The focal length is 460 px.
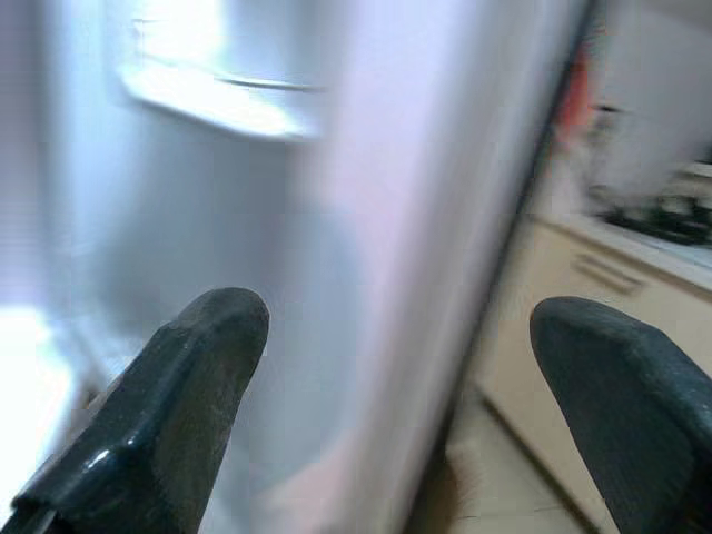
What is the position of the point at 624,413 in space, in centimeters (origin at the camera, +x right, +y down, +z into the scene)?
(4.0, 2.2, 6.9)

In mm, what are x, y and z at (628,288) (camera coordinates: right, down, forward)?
(617, 36, 1046)

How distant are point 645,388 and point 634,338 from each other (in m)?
0.010

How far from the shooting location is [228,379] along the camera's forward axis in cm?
8.1

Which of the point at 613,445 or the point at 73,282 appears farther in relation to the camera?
the point at 73,282

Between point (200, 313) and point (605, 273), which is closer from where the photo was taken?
point (200, 313)

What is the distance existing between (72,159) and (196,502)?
0.449 meters

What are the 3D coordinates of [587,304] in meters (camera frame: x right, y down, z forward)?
(0.045, 0.006, 0.090)

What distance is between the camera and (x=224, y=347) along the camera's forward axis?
0.254 feet

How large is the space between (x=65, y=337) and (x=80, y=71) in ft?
0.830

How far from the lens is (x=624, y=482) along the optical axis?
2.79 inches

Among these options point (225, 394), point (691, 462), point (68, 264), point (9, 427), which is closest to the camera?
point (691, 462)

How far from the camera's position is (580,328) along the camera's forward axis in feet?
0.277

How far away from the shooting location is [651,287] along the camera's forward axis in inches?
39.30

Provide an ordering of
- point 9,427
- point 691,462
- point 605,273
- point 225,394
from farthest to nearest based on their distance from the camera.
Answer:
point 605,273 → point 9,427 → point 225,394 → point 691,462

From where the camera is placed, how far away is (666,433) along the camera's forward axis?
6.1 centimetres

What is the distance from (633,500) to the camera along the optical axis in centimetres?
6.9

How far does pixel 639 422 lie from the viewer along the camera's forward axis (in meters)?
0.066

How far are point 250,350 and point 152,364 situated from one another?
0.093 ft

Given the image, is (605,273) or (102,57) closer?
(102,57)

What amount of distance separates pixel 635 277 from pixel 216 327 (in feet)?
3.788

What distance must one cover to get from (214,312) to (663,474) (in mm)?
74

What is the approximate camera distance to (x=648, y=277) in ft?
3.295
